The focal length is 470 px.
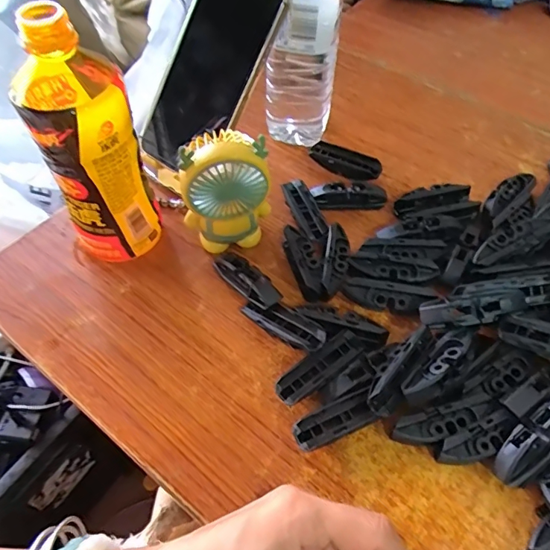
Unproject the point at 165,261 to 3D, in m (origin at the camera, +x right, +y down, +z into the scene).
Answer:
(-0.095, -0.012, 0.405)

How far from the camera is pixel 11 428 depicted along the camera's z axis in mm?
597

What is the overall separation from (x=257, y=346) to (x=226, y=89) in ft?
0.684

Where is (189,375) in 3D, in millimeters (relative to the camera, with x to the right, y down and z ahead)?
(-62, 74, 344)

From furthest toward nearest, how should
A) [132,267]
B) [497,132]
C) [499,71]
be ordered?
[499,71] > [497,132] > [132,267]

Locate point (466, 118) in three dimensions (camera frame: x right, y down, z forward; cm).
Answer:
(21.4, -17.5, 52.4)

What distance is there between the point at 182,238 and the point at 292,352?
145mm

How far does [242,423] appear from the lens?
0.325m

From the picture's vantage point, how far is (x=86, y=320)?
37.3 cm

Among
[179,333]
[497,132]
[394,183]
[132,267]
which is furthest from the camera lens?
[497,132]

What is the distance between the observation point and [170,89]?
0.409m

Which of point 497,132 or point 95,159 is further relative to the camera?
point 497,132

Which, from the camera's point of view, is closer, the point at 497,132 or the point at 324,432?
the point at 324,432

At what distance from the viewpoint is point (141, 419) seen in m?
0.328

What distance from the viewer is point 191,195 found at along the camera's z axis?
347 millimetres

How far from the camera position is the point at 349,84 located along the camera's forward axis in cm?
54.4

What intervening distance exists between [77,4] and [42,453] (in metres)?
1.200

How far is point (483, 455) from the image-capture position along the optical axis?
0.972 ft

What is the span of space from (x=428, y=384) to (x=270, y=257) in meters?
0.173

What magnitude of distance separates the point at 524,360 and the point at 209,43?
345 millimetres

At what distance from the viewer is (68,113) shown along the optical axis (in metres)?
0.293

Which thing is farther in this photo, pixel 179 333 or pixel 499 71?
pixel 499 71

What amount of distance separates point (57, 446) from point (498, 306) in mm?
561
